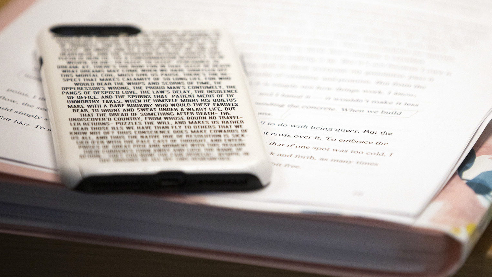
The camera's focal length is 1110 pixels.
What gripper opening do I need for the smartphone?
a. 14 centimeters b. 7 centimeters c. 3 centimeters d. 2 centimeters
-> b
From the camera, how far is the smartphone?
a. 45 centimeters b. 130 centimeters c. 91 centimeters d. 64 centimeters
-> a
